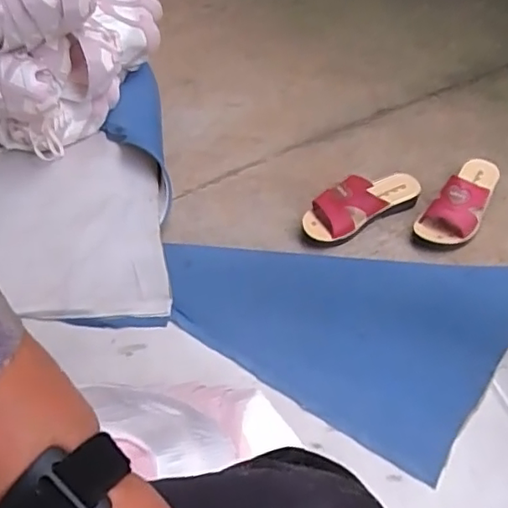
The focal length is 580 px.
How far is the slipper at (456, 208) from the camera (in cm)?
98.0
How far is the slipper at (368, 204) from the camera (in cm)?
98.1
